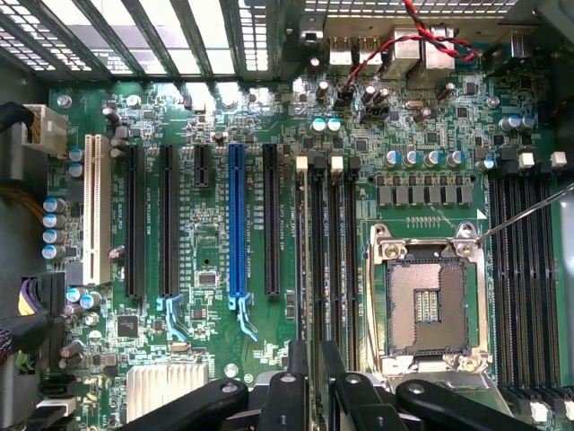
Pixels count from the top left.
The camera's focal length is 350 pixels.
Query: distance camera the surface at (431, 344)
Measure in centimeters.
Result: 21.6
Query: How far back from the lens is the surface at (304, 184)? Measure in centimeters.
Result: 20.5
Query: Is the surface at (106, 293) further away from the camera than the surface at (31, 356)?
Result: Yes.
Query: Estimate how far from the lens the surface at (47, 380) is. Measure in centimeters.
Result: 20.3
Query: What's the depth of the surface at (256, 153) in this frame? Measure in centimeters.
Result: 22.1
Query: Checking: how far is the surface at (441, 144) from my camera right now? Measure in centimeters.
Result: 22.6
